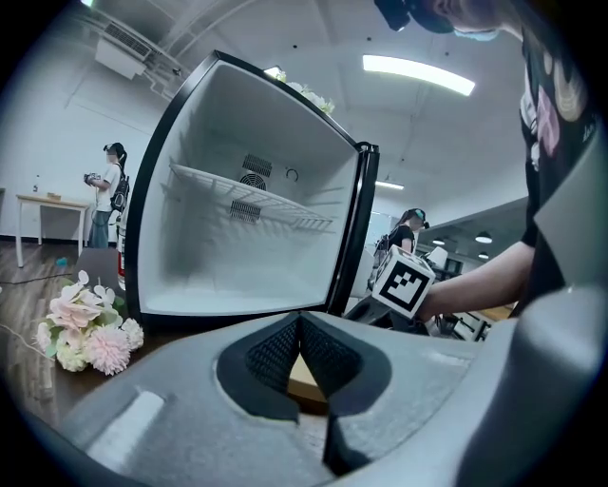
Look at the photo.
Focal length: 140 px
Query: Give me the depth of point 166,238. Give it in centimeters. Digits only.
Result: 21.5
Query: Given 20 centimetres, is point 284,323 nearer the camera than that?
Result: Yes
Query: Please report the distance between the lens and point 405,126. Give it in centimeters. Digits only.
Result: 217.3
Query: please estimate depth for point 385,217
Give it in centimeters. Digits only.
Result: 431.5
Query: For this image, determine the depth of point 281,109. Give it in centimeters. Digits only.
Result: 23.6
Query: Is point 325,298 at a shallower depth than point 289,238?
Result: Yes
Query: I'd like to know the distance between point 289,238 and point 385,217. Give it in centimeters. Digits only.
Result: 482.3
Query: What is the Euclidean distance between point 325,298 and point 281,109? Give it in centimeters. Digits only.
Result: 45.2
